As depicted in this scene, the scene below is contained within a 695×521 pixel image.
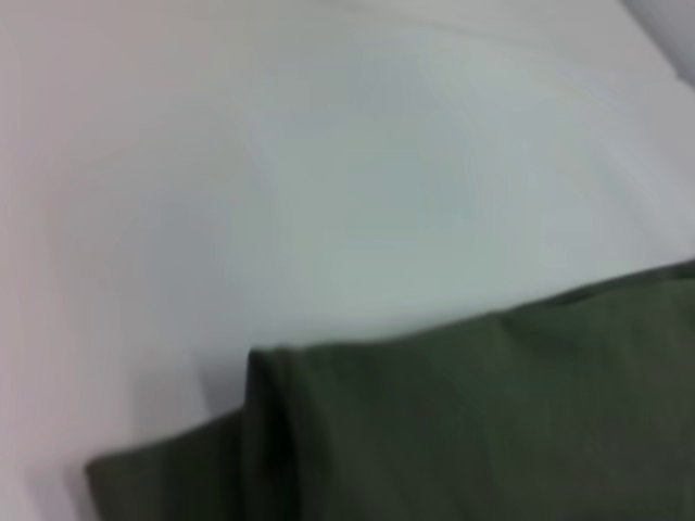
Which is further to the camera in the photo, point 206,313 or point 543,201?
point 543,201

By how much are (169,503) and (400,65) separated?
0.350 m

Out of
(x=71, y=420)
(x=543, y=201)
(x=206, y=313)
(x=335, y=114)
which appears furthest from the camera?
(x=543, y=201)

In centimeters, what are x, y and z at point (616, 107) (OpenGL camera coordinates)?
(27.3, 15.7, -66.1)

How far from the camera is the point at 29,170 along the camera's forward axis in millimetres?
255

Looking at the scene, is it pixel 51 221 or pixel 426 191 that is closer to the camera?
pixel 51 221

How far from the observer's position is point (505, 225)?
1.360 feet

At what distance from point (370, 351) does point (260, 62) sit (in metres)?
0.193

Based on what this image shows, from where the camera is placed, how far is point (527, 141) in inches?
19.81

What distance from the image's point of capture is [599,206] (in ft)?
1.651

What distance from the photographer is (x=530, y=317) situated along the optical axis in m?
0.351

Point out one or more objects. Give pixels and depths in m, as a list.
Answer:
- shirt (456, 424): 0.275 m

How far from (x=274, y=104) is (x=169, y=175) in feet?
0.306

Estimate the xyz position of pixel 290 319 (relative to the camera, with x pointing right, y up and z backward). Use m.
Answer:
(-0.021, -0.023, -0.279)

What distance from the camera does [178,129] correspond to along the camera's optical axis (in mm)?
310

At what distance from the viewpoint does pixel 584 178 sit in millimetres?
520

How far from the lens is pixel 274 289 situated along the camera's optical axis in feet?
0.933

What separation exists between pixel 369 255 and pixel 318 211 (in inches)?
1.33
